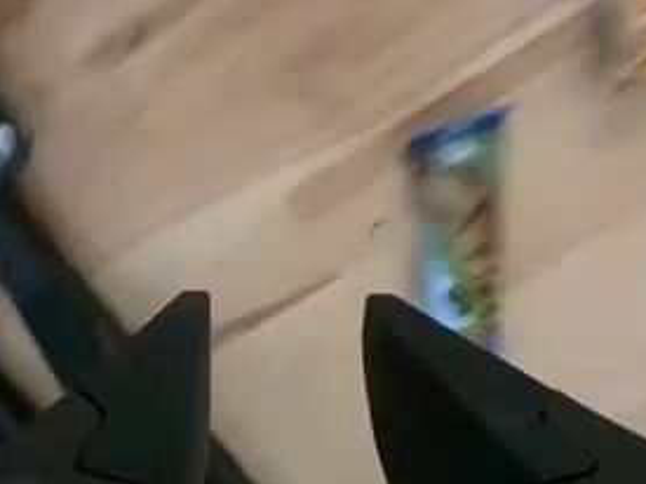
What is the depth value of the surface at (212, 59)? No need to be exact.
27 cm

What is the depth value of the surface at (261, 386)? No need to be exact.
33 cm

What is the depth value of the surface at (348, 278)? No need to be exact.
32 cm

What is the depth value of the surface at (487, 36)? No need to be exact.
28 cm

